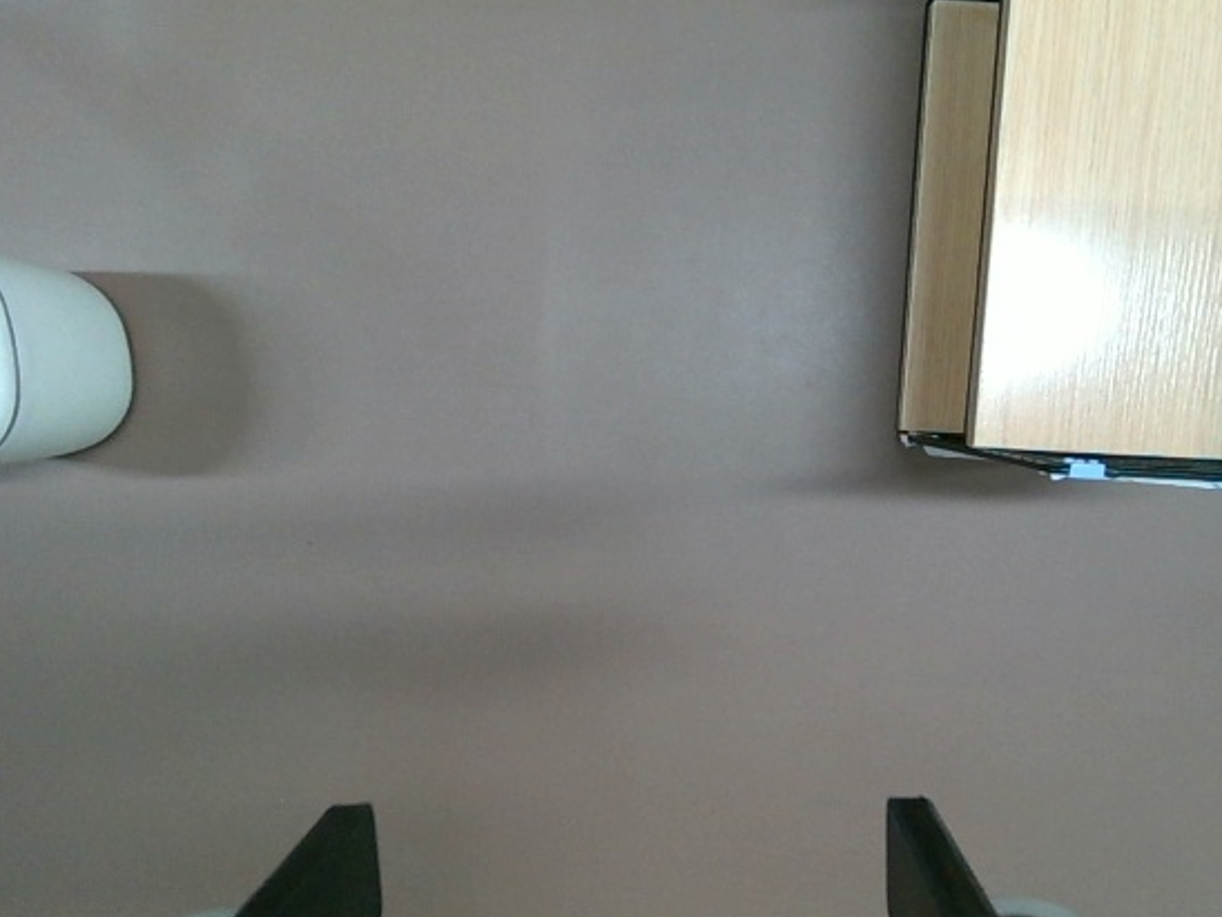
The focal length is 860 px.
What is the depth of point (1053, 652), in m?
0.639
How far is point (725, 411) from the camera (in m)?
0.610
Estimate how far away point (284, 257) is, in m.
0.587
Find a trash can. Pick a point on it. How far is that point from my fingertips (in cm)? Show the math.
Where the fingertips would meet: pixel (640, 792), depth ≈ 15.5 cm
Trash can: pixel (52, 382), depth ≈ 50.3 cm
Ahead = object depth - fingertip depth = 50.3 - 15.5 = 34.8 cm
Right of the fingertips ≈ -37.0 cm
Down from the fingertips ≈ -12.1 cm
Total distance = sqrt(ahead^2 + right^2 + down^2) = sqrt(34.8^2 + (-37.0)^2 + (-12.1)^2) = 52.2 cm
